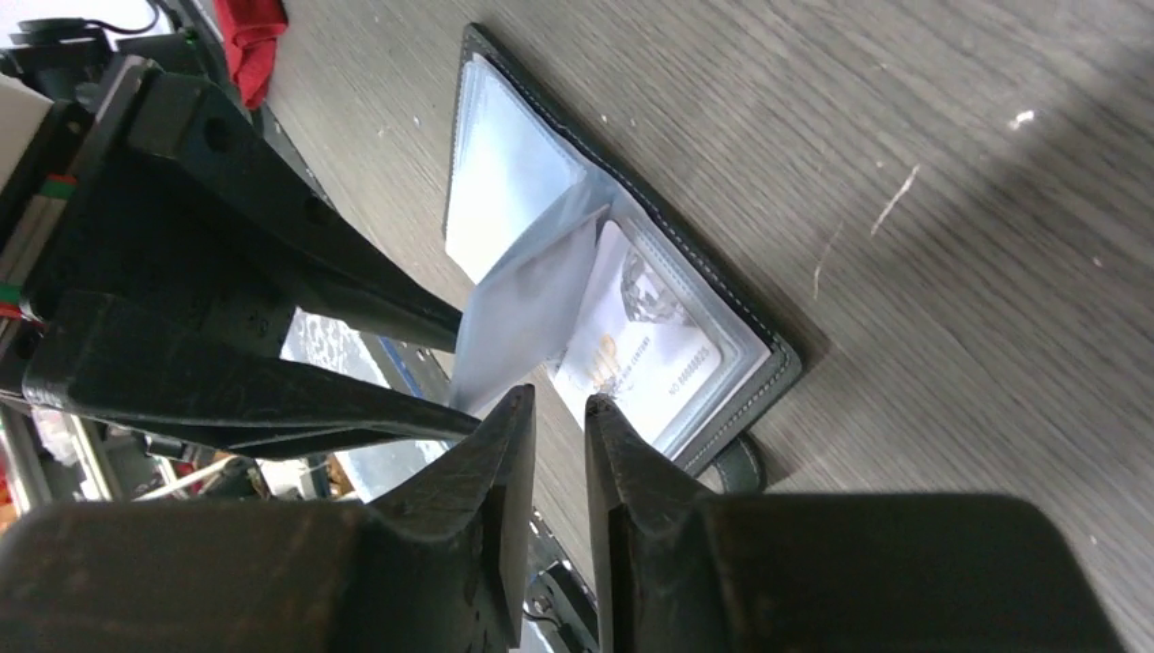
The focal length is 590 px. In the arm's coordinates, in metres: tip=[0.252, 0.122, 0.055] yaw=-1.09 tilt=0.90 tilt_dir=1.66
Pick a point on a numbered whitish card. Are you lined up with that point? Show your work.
Numbered whitish card: pixel (643, 357)
Spot straight below the gripper: (663, 347)
Error right in the image ≈ -0.009 m
Error up in the image ≈ -0.008 m
Image right, in the arm's axes = (cos(yaw), sin(yaw)) = (cos(-1.09), sin(-1.09)) = (0.462, -0.887)
Image up, in the arm's axes = (-sin(yaw), cos(yaw)) = (0.887, 0.462)
Move = error right × image right + error up × image up = -0.009 × (0.462, -0.887) + (-0.008) × (0.887, 0.462) = (-0.011, 0.004) m
Goal = tip + move = (0.252, 0.122) + (-0.011, 0.004) = (0.241, 0.126) m
Distance to move = √((-0.011)² + 0.004²) = 0.012 m
Lined up (within 0.02 m)? 0.012 < 0.02, so yes
